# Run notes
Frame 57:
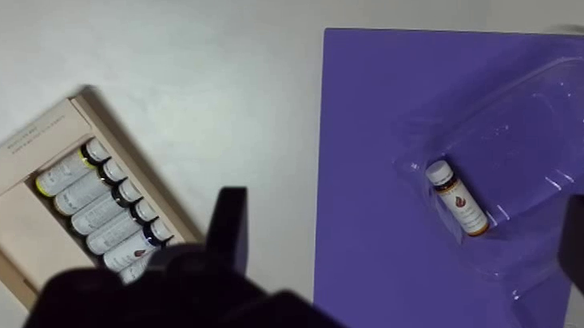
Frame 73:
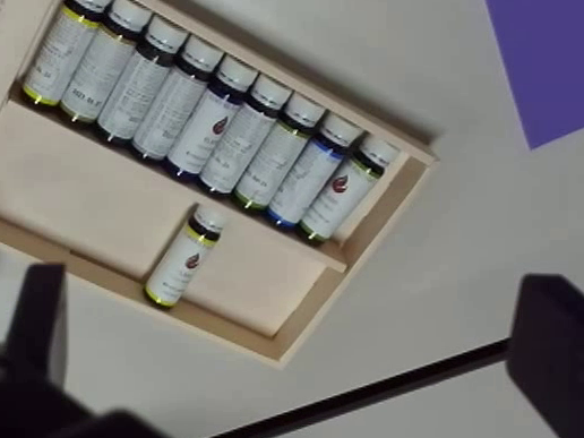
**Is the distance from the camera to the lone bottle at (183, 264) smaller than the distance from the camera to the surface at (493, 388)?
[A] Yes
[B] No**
[A] Yes

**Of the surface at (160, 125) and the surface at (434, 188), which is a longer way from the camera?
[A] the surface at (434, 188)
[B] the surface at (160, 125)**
[A] the surface at (434, 188)

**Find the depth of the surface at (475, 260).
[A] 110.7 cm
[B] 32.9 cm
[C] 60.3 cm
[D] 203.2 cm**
[C] 60.3 cm

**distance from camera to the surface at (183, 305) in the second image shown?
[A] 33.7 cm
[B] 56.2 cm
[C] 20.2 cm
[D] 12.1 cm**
[B] 56.2 cm

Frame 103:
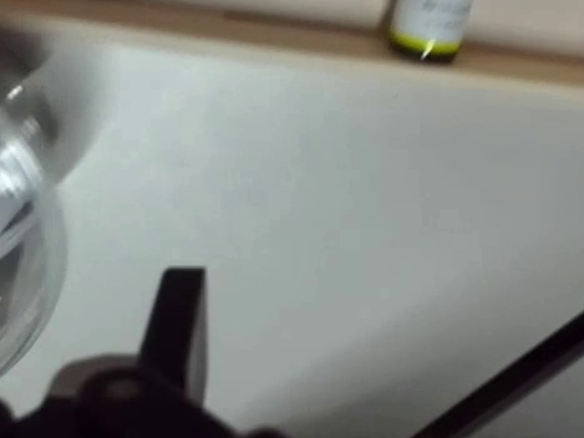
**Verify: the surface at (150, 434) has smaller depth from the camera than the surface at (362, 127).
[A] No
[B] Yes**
[B] Yes

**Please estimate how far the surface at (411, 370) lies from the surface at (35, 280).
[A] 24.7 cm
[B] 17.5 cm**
[B] 17.5 cm

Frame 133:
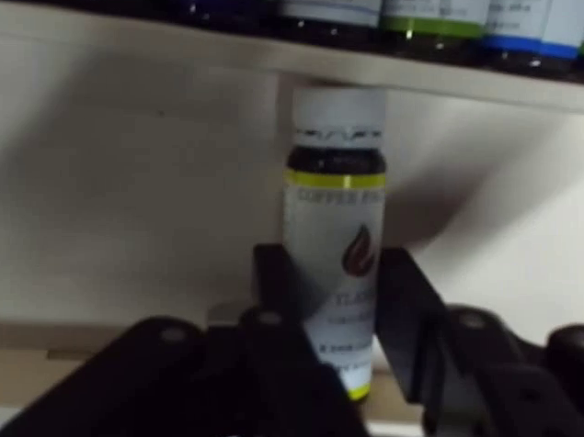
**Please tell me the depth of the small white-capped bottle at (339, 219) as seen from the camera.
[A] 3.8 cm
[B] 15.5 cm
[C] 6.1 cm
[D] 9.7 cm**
[B] 15.5 cm

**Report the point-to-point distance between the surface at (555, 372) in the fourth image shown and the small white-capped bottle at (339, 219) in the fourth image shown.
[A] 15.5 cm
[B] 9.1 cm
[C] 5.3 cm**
[C] 5.3 cm

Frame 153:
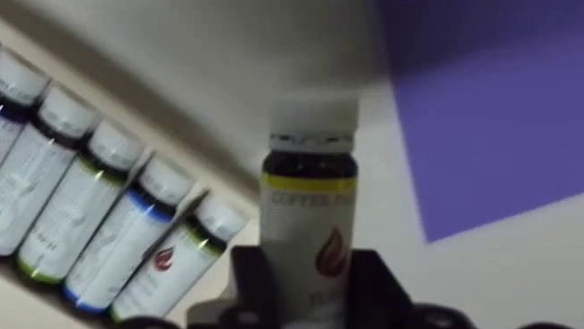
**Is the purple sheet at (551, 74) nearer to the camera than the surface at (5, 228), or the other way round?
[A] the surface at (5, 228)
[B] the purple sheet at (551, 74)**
[A] the surface at (5, 228)

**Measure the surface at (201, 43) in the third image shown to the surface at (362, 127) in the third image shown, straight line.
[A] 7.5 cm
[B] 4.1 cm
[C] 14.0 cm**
[A] 7.5 cm

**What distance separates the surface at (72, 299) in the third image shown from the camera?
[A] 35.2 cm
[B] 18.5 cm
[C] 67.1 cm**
[A] 35.2 cm

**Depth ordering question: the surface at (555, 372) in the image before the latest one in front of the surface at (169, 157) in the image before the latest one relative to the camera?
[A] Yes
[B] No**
[A] Yes

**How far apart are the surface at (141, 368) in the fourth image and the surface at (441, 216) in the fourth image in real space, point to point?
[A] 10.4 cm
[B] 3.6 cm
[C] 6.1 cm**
[A] 10.4 cm

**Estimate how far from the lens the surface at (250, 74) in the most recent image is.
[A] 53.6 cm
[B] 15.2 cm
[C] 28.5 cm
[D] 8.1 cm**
[C] 28.5 cm

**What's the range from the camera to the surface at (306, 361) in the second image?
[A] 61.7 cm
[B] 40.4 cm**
[A] 61.7 cm

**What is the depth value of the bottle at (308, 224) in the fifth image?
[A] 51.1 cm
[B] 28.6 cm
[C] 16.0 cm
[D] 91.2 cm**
[C] 16.0 cm

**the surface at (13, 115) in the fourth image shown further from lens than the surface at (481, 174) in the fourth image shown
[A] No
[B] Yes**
[A] No

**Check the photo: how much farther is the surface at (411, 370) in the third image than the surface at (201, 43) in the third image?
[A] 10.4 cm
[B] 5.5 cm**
[A] 10.4 cm

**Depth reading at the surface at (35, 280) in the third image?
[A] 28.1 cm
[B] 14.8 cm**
[A] 28.1 cm

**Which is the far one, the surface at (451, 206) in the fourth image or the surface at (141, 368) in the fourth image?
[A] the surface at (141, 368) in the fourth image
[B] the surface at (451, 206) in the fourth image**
[B] the surface at (451, 206) in the fourth image

